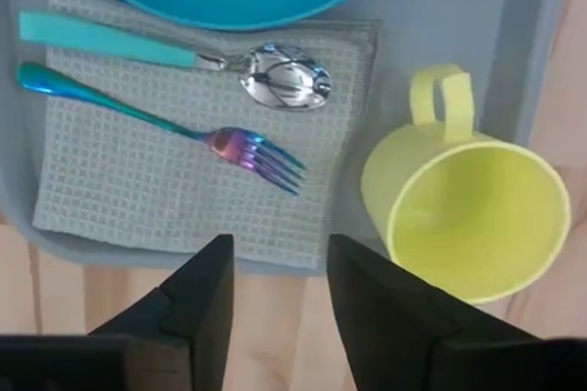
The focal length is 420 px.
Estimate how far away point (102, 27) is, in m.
0.256
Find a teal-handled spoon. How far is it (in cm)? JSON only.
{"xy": [176, 60], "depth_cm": 26.0}
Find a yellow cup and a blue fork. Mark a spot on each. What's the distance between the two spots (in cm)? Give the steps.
Yellow cup: pixel (467, 222), depth ≈ 23.8 cm
Blue fork: pixel (161, 124), depth ≈ 27.4 cm
Difference in the image plane ≈ 19.1 cm
Depth difference = 27.4 - 23.8 = 3.6 cm
Total distance = √(difference in the image plane² + depth difference²) = √(19.1² + 3.6²) = 19.4 cm
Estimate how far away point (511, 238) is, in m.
0.212
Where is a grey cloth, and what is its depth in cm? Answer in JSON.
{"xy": [176, 189], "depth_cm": 28.4}
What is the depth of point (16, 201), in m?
0.293
